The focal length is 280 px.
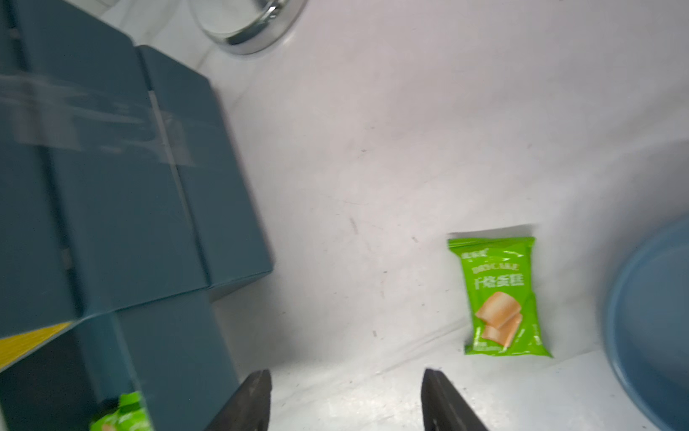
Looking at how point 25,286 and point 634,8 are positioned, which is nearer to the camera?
point 25,286

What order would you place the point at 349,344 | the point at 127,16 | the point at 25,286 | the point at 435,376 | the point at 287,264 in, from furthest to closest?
the point at 127,16 > the point at 287,264 > the point at 349,344 > the point at 25,286 > the point at 435,376

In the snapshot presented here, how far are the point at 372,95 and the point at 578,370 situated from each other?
23.3cm

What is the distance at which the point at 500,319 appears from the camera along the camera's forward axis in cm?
18.3

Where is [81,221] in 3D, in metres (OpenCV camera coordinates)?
(-0.147, 0.003, 0.161)

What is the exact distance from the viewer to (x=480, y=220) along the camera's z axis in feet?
0.662

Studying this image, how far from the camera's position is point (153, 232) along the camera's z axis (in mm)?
192

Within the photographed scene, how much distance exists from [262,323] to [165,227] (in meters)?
0.130

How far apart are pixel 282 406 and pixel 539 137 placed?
0.986ft

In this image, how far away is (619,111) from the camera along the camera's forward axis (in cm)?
17.1

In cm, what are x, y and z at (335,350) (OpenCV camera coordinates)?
(-0.8, 11.0, 24.6)

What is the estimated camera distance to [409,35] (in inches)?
8.94

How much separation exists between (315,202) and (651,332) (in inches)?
9.26

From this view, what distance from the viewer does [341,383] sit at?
9.56 inches

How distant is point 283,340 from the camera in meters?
0.269

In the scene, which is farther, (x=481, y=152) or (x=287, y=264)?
(x=287, y=264)

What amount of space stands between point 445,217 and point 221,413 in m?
0.182

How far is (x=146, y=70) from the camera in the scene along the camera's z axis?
0.792 ft

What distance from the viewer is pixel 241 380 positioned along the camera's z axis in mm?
289

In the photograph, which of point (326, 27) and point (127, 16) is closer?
point (326, 27)

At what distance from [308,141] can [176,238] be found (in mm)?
131

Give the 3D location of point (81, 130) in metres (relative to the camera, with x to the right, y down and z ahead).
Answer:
(-0.162, -0.049, 0.180)

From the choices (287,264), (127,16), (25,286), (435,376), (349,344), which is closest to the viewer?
(435,376)
